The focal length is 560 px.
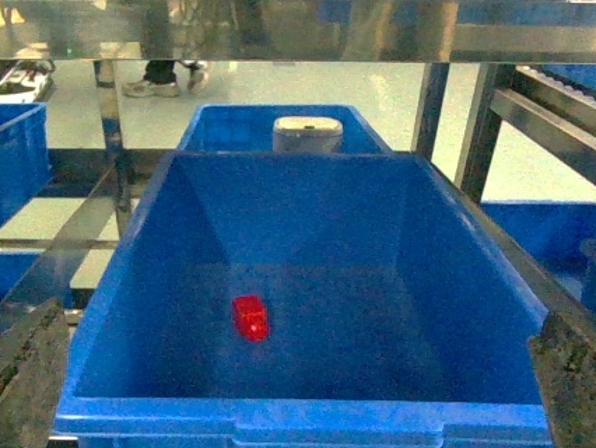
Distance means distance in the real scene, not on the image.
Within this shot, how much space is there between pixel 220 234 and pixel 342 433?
498 millimetres

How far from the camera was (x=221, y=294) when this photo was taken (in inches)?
29.53

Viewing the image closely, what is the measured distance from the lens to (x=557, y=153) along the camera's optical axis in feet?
2.861

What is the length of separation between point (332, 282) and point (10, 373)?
724 millimetres

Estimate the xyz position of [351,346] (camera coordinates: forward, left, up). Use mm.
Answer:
(677, -61, -145)

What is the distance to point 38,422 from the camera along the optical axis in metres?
0.085

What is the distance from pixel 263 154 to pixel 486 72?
1.687 feet

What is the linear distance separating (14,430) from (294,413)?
0.888ft

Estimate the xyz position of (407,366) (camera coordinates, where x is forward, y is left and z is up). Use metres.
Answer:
(0.648, -0.121, -0.159)

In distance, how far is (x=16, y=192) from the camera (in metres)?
0.990

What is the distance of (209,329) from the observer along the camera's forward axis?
68.7cm

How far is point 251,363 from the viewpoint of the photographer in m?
0.642

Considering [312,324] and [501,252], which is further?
[312,324]

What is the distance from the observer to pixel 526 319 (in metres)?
0.451

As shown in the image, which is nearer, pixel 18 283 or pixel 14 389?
pixel 14 389

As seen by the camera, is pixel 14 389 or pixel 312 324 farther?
pixel 312 324

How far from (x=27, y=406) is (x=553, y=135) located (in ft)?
3.038

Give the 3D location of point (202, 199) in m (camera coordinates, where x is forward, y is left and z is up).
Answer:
(0.768, 0.134, 0.034)

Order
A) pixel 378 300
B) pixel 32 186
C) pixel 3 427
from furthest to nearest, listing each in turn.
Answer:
pixel 32 186
pixel 378 300
pixel 3 427

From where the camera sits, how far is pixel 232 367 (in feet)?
2.085

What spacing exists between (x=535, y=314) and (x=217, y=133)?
808 mm

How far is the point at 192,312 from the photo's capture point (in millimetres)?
709

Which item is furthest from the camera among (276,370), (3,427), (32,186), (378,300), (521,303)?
(32,186)
